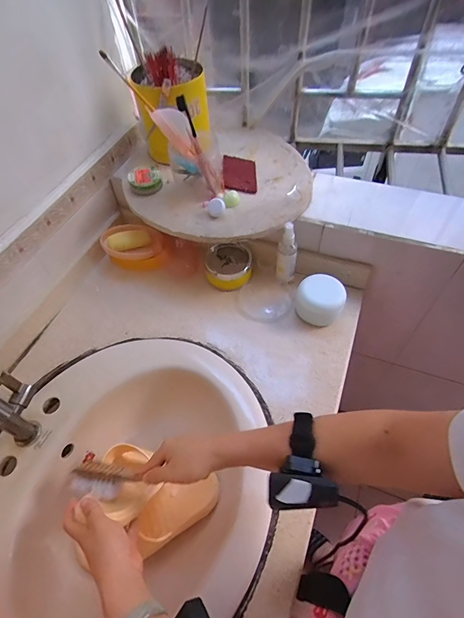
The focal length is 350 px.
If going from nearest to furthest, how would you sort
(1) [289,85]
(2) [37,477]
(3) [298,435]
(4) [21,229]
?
(3) [298,435], (2) [37,477], (4) [21,229], (1) [289,85]

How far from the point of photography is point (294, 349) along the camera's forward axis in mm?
653

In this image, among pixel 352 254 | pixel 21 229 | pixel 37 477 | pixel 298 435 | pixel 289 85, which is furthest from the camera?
pixel 289 85

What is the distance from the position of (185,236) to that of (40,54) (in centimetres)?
38.0

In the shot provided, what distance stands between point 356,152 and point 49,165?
0.73 meters

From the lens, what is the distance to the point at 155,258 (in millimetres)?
749

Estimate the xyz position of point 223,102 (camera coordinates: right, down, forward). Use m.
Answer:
(-0.021, -0.518, 0.873)

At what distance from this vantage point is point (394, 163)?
3.017ft

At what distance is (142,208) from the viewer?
2.317ft

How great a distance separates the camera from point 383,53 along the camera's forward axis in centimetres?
72.1

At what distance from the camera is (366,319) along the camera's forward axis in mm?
844

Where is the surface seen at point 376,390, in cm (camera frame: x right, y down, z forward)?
(41.0, 23.0, 98.6)

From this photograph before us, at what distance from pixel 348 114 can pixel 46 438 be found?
939 mm

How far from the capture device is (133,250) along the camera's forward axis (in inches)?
29.91

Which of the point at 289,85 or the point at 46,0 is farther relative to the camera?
the point at 289,85

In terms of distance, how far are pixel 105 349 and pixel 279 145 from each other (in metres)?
0.60

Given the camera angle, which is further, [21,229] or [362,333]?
[362,333]

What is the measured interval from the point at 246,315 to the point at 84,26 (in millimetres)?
620

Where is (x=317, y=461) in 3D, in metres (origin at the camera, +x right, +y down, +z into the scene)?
(0.090, 0.160, 0.365)

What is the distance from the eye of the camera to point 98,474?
18.65 inches

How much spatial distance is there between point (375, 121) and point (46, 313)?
0.86 metres

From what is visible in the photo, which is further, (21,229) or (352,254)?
(352,254)

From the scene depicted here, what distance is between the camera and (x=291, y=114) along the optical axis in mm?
859
